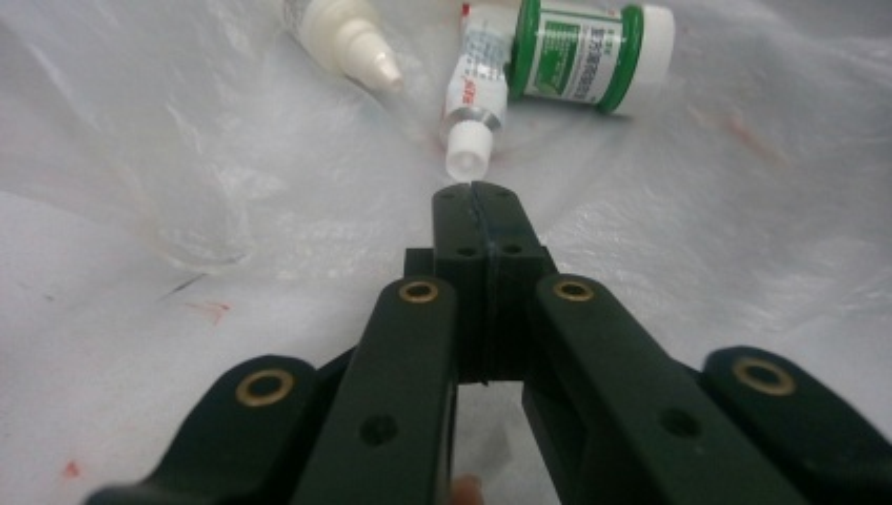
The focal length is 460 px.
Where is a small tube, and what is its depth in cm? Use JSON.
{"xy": [474, 106], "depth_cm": 16.0}
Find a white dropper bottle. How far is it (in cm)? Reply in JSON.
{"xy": [333, 26], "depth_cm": 18.6}
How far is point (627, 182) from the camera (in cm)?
16.7
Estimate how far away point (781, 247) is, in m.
0.156
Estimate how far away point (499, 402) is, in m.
0.112
